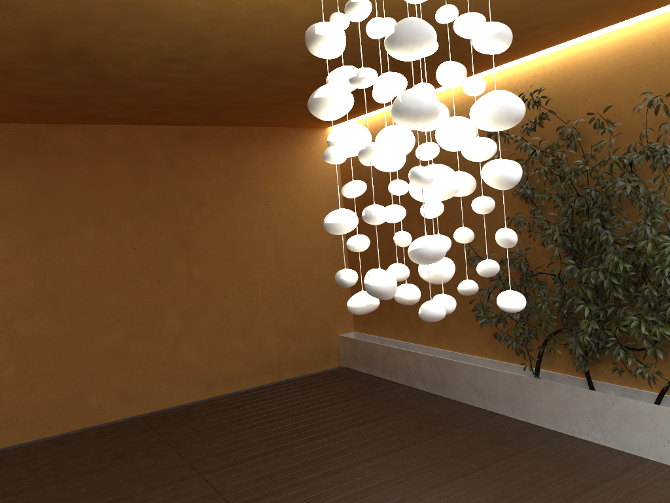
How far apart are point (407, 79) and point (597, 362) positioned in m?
2.81

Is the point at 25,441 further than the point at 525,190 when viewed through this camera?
Yes

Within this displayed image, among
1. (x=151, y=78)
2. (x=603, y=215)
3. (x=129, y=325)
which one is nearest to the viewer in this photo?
(x=603, y=215)

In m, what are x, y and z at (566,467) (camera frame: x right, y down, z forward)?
(1.57, 1.47, 3.95)

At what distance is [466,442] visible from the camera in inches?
179

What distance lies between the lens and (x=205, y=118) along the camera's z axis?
237 inches

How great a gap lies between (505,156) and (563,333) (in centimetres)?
158

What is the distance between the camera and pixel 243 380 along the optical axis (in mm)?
6649

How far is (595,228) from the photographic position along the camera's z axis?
398 centimetres

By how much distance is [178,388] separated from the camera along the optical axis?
6255 millimetres

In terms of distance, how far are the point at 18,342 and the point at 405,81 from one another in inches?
192

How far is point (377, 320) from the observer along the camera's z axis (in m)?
6.99

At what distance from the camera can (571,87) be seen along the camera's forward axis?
4.47 metres

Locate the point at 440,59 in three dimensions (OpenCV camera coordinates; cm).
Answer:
(82, -149, 453)

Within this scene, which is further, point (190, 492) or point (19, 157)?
point (19, 157)

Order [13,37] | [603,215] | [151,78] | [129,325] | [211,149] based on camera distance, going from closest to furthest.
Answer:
[13,37] → [603,215] → [151,78] → [129,325] → [211,149]

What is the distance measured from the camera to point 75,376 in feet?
18.8

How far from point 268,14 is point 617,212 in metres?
2.84

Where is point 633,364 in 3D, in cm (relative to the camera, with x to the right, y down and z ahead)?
(219, 83, 427)

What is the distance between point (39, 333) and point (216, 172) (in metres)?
2.43

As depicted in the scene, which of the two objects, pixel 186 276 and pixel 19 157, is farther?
pixel 186 276

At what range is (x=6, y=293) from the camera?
17.8ft

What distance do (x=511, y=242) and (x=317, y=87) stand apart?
3.72m
